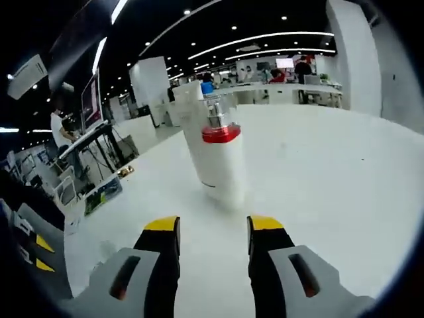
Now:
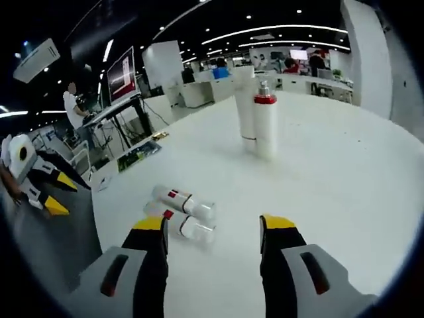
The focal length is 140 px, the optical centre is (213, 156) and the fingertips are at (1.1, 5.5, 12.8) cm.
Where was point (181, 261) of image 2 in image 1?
out of view
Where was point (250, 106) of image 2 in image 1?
[200, 144]
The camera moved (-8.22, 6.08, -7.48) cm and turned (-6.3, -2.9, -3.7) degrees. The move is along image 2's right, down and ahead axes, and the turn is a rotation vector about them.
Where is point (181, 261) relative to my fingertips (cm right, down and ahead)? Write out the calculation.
Same point in image 1: out of view, so can't triangulate
Depth ≈ 14.3 cm
Right of the camera ≈ -4.1 cm
Down from the camera ≈ 13.8 cm
From the fingertips = (right, down, depth) - fingertips = (-4.1, 13.8, 14.3) - (1.1, 5.5, 12.8) = (-5.2, 8.3, 1.5) cm
Between the fingers? no
